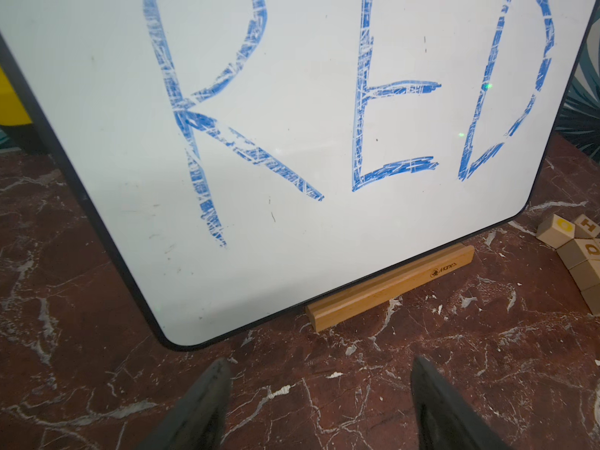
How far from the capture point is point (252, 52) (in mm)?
139

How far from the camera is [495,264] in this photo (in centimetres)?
32.2

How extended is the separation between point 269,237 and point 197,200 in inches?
2.15

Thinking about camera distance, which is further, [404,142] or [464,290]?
[464,290]

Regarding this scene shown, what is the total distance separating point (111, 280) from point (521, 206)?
489 millimetres

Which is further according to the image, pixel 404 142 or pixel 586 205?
pixel 586 205

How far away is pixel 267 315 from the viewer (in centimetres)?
22.1

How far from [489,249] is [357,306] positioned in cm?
24.0

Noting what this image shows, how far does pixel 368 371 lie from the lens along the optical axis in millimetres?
248

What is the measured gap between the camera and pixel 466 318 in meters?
0.281

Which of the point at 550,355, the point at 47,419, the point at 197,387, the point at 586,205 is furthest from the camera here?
the point at 586,205

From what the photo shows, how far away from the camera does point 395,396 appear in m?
0.237

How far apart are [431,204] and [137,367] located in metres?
0.313

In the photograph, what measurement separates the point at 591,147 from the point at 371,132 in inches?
26.74

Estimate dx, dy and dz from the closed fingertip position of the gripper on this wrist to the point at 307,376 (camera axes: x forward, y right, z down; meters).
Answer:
(0.150, 0.000, 0.087)

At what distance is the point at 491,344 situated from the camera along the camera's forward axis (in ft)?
0.869

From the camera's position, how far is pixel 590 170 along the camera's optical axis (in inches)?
17.49

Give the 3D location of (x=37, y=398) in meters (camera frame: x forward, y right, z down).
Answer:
(0.232, -0.221, 0.138)

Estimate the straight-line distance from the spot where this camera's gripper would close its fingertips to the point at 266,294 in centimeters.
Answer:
12.1

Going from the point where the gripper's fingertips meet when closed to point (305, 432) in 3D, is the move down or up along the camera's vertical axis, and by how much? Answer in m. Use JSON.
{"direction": "down", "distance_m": 0.120}

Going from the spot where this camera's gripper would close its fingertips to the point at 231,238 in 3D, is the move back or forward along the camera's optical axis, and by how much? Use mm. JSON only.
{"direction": "forward", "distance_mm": 85}

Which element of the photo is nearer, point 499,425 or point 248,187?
point 248,187

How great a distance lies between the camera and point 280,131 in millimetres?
162

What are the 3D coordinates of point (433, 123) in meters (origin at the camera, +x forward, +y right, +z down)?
(0.199, 0.110, -0.078)

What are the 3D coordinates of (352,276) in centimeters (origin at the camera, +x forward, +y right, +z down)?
(23.8, 5.1, 4.7)

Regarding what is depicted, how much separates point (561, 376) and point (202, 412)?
36.9 centimetres

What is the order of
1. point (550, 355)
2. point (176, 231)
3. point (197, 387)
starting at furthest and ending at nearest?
point (550, 355)
point (176, 231)
point (197, 387)
